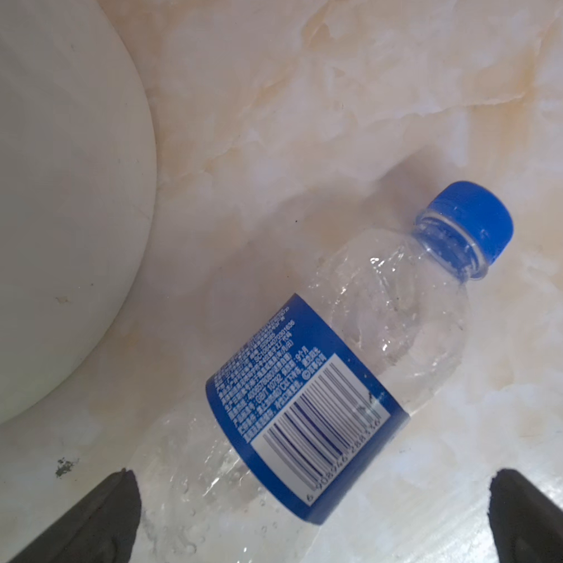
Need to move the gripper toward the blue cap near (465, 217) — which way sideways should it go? right
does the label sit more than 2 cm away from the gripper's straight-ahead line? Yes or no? No.
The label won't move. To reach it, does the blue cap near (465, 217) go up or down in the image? down
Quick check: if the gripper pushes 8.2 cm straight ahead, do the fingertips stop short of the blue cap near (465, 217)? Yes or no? No.
